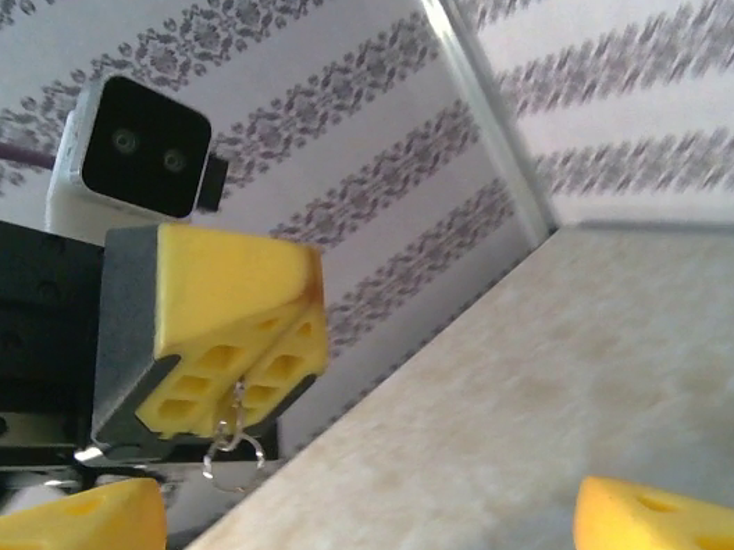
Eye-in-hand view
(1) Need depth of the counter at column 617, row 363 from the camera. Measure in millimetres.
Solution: Around 523 millimetres.
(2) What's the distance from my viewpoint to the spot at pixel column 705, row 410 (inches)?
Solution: Its depth is about 16.8 inches.
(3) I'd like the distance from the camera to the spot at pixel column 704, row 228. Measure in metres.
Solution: I'd say 0.659 metres.
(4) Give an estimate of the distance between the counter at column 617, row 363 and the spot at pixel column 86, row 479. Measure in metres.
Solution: Roughly 0.481 metres in a straight line.
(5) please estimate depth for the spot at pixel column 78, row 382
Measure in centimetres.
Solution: Estimated at 15.8 centimetres.
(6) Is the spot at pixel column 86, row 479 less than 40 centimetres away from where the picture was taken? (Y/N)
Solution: Y
